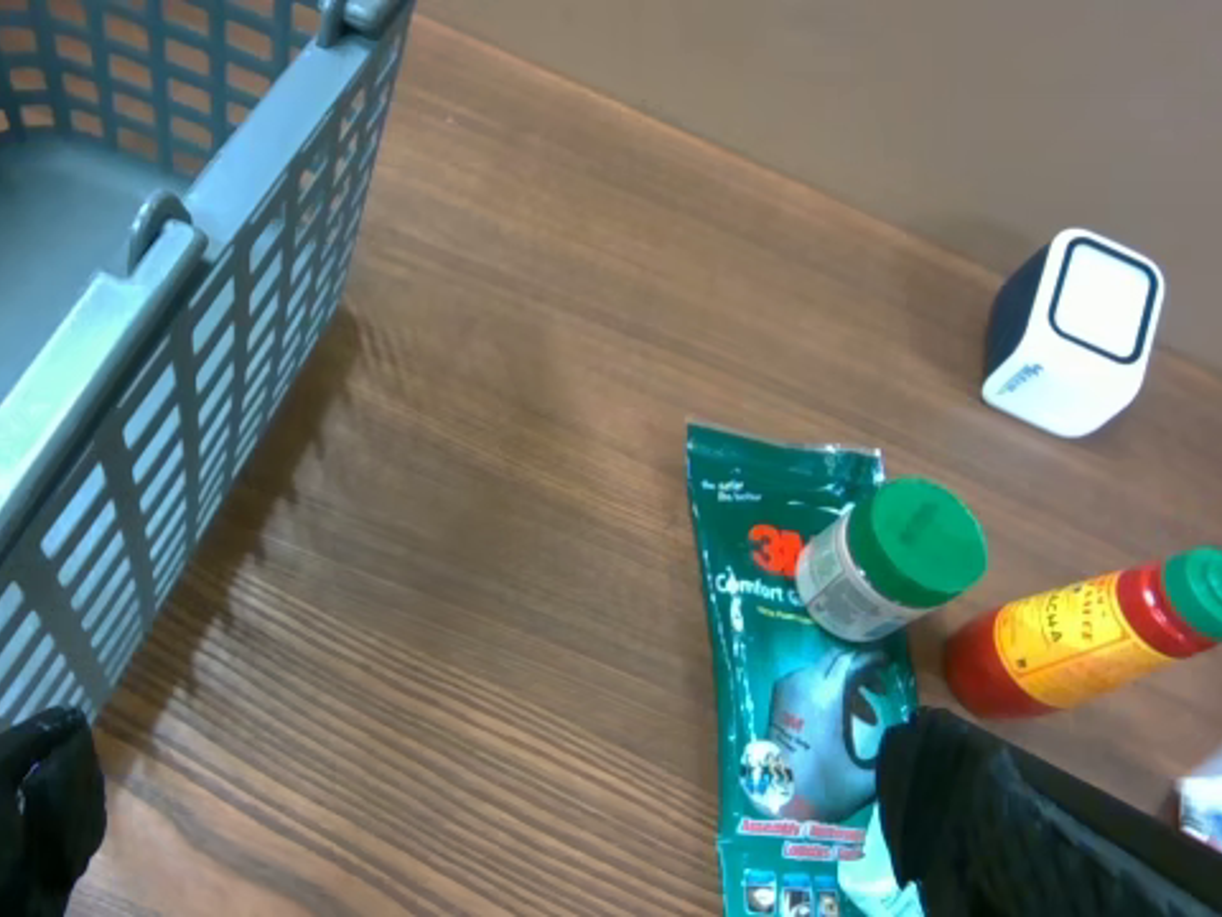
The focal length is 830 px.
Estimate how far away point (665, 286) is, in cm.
60.2
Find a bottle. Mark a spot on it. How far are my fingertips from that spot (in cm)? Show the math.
Where the fingertips would meet: pixel (494, 753), depth ≈ 9.5 cm
Bottle: pixel (1050, 650), depth ≈ 42.3 cm
Ahead = object depth - fingertip depth = 42.3 - 9.5 = 32.8 cm
Right of the fingertips ≈ 28.3 cm
Down from the fingertips ≈ 6.5 cm
Distance = √(ahead² + right² + down²) = √(32.8² + 28.3² + 6.5²) = 43.8 cm
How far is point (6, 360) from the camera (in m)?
0.431
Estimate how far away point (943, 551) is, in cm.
42.1
